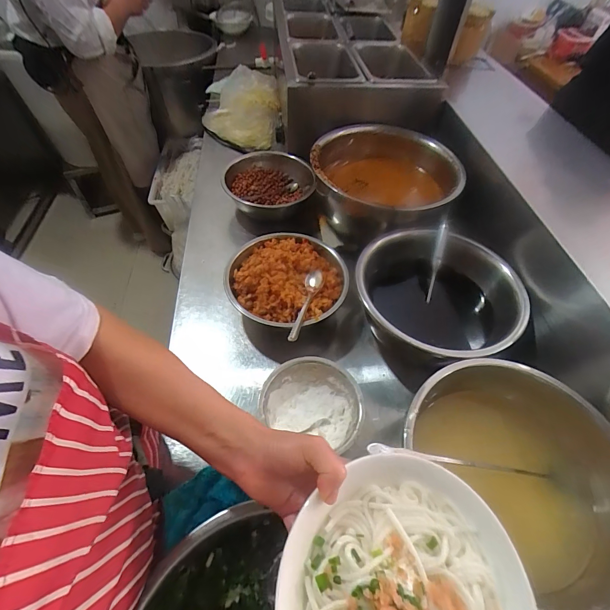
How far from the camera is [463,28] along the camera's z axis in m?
0.92

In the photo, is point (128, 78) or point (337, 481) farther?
point (128, 78)

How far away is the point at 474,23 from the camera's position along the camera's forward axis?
919 millimetres

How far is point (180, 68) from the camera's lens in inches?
42.88

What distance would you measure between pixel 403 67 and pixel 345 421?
102.7 centimetres

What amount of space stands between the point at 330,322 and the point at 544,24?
62.81 inches

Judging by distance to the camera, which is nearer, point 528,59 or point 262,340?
point 262,340

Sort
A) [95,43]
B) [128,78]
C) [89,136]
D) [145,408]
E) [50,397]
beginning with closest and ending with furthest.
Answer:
[50,397], [145,408], [95,43], [128,78], [89,136]

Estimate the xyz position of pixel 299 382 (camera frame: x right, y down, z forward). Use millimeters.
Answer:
(-9, 125, 536)

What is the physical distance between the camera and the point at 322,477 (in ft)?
0.88

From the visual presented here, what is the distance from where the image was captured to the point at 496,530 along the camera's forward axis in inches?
11.15

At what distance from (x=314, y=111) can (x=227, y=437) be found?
859mm

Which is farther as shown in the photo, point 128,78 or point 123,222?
point 123,222

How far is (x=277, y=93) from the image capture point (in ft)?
3.39

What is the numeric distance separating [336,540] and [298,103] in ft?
3.16

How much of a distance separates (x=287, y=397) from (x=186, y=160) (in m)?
1.27

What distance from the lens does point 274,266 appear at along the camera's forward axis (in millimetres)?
582

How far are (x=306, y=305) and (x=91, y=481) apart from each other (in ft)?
1.21

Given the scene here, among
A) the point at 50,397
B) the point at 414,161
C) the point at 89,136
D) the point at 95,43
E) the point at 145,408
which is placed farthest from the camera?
the point at 89,136

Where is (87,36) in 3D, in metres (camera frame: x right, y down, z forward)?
(-0.632, -0.780, 0.967)

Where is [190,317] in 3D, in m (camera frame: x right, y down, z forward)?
(-0.212, 0.023, 0.614)

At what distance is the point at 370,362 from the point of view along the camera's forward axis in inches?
23.16

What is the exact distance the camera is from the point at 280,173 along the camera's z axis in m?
0.84
